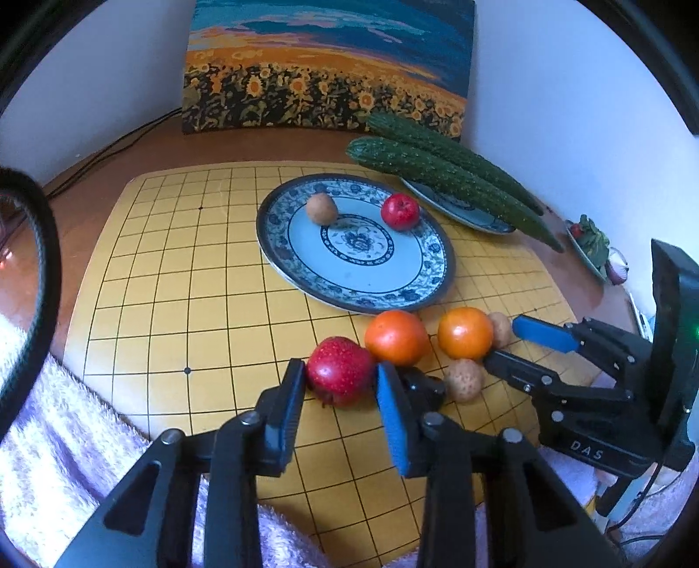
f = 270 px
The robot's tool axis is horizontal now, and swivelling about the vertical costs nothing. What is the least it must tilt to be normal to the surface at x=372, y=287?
85 deg.
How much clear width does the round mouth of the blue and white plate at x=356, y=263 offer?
0.14 m.
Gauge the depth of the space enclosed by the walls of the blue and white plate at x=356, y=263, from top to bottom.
0.01 m.
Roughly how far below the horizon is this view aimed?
48 deg.
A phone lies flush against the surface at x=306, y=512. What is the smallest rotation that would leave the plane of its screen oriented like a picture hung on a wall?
90 deg.
